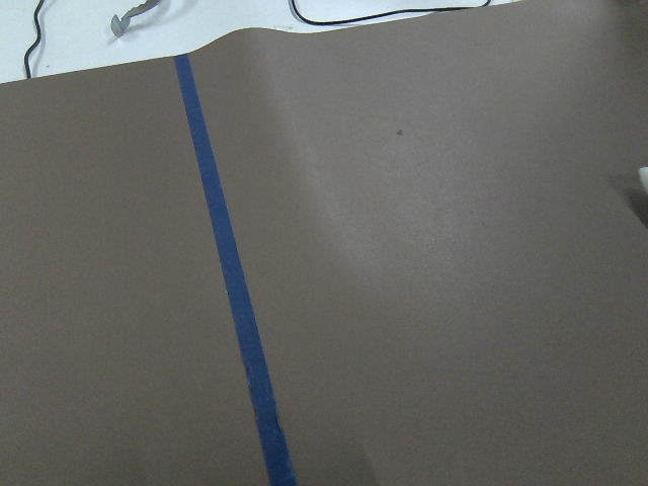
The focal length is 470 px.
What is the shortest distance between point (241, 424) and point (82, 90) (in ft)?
0.81

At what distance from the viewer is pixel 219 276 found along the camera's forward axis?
241mm

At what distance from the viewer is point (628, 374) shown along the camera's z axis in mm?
218

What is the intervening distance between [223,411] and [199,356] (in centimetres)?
2.8

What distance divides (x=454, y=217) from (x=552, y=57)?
178 mm

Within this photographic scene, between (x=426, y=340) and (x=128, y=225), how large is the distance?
0.17 meters

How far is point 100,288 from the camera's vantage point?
23.5cm

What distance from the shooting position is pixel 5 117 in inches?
11.70

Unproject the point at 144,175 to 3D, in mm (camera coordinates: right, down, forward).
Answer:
(-105, -41, 275)

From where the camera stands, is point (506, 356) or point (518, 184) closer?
point (506, 356)

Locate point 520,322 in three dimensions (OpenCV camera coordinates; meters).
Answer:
(0.096, 0.038, 0.231)

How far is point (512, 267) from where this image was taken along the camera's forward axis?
0.816ft

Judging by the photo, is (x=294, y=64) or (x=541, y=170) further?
(x=294, y=64)

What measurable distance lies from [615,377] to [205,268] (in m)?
0.20

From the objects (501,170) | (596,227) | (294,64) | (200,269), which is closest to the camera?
(200,269)

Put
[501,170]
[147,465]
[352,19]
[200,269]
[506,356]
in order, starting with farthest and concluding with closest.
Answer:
[352,19] > [501,170] > [200,269] > [506,356] > [147,465]

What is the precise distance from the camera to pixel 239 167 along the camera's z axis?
0.28 m

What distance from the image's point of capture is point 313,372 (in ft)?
0.71

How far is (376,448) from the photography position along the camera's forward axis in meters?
0.20

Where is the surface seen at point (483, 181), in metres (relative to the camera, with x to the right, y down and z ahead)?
(0.095, -0.038, 0.281)

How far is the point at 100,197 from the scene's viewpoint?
0.27m

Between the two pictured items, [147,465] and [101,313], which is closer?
[147,465]

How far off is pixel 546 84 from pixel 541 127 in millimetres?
46
